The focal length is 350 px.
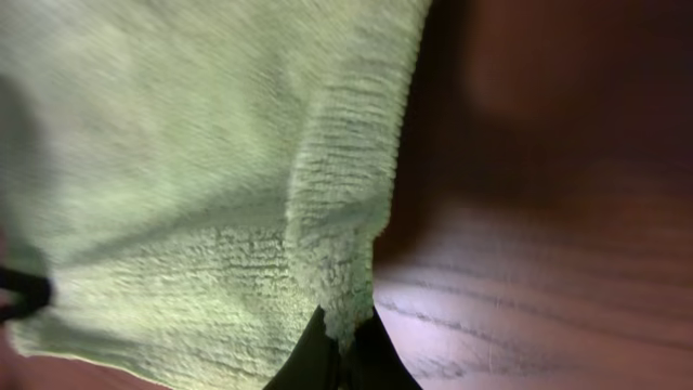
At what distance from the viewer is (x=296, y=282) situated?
0.433 feet

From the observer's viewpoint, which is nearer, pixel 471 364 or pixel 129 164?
pixel 471 364

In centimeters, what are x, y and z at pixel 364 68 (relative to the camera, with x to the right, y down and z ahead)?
(0.7, -4.1, 11.4)

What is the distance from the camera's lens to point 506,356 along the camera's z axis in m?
0.128

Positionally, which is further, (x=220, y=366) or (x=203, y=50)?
(x=220, y=366)

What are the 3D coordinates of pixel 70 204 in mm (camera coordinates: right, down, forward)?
(-140, 5, 179)

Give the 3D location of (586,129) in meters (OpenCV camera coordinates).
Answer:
(0.073, -0.019, 0.104)

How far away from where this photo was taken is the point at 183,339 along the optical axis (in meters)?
0.167

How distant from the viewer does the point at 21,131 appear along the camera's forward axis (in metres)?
0.179

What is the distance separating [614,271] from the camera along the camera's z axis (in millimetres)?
109

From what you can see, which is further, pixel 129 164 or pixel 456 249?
pixel 129 164

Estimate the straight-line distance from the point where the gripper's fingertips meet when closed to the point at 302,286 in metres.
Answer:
0.039

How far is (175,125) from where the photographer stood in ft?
0.469

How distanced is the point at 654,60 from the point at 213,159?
14.5cm

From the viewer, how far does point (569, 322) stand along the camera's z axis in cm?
11.7

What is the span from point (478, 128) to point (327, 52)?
0.184ft

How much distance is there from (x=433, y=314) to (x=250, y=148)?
0.094m

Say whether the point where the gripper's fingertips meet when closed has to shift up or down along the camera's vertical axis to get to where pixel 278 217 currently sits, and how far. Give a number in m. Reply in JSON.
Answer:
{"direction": "up", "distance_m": 0.026}

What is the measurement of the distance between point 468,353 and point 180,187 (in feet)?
0.440

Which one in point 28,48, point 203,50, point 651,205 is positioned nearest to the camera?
point 651,205

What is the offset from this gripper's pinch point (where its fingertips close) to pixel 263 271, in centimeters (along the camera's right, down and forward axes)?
(-3.1, -0.4, 4.3)

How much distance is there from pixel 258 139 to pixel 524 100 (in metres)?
0.091

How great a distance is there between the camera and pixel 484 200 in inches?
4.71

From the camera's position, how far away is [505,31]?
0.351 ft

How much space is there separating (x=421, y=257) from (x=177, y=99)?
11.4 centimetres

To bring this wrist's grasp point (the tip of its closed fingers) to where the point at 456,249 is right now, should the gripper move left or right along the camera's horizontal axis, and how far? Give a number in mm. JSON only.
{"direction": "right", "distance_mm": 41}

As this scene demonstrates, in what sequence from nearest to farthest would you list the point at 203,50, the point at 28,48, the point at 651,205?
the point at 651,205 → the point at 203,50 → the point at 28,48
